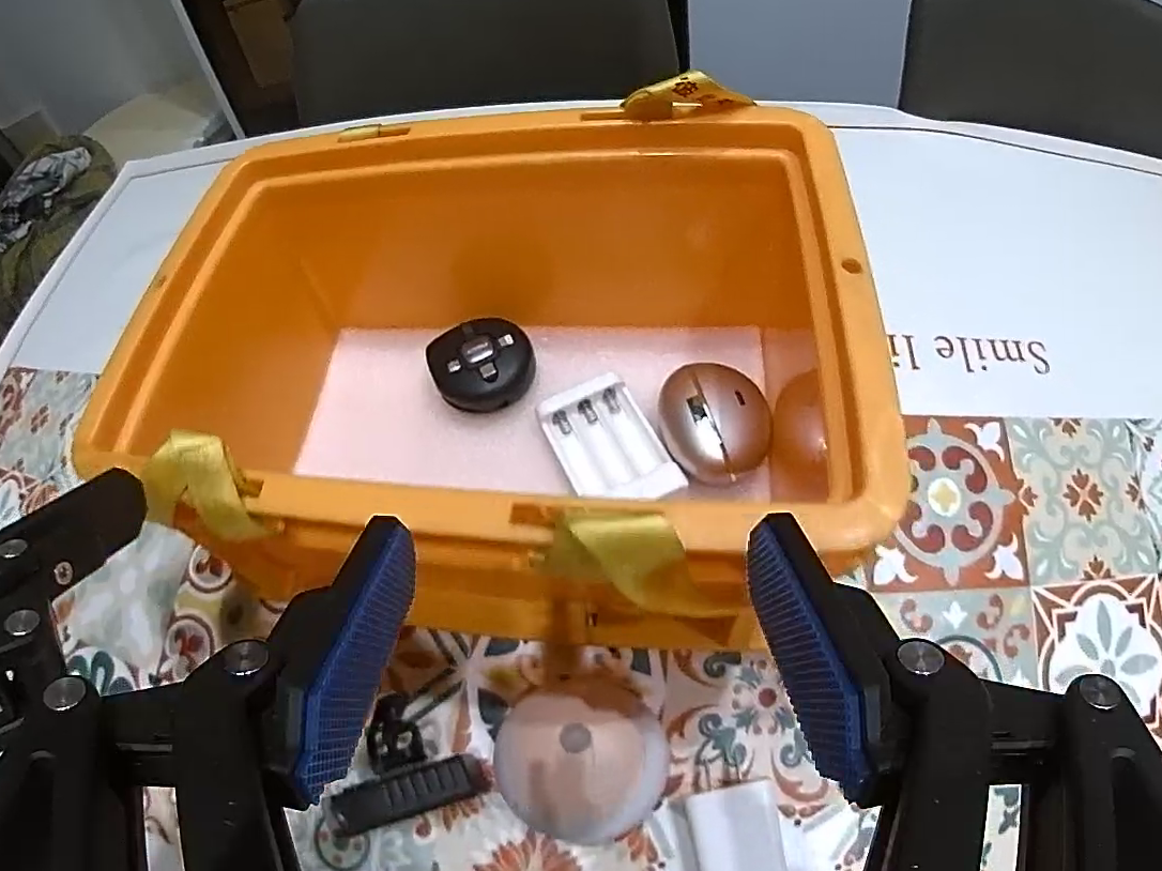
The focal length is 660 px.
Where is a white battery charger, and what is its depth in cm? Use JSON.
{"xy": [610, 436], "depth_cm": 32.3}
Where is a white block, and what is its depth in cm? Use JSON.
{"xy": [732, 830], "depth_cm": 20.8}
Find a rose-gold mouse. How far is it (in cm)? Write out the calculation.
Pixel: (715, 422)
Edges: (667, 444), (763, 396)
Apparent size = √((763 - 667)² + (444 - 396)²) = 107 px
Actual size ≈ 5.1 cm
Distance from the camera = focal length × actual size / apparent size = 660 × 5.1 / 107 = 31.5 cm
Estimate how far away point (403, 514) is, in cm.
17.5
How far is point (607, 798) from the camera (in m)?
0.216
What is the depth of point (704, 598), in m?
0.170
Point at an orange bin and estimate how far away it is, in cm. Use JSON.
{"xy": [859, 352], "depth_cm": 18.7}
